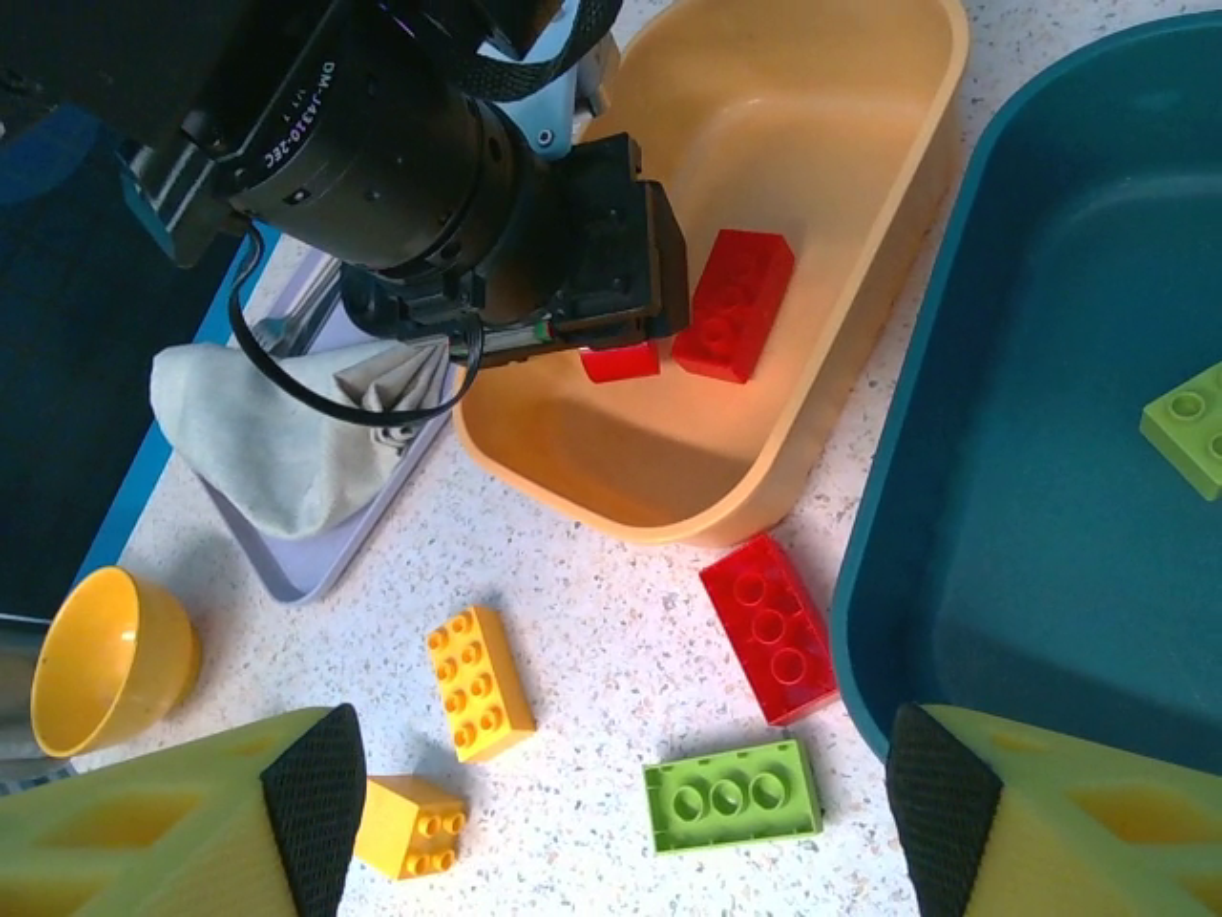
<question>Confirm or deny: the yellow brick at column 485, row 705 is wider than 0.02 metres. (Y/N)</question>
<answer>Y</answer>
<question>Estimate how far the orange tub at column 795, row 119 lies from the yellow brick at column 485, row 705 in the physical scene.</question>
<answer>~0.312 metres</answer>
<question>So how long's the yellow brick at column 485, row 705?</question>
<answer>About 0.065 metres.</answer>
<question>what depth is the orange tub at</question>
<answer>Approximately 0.361 metres.</answer>
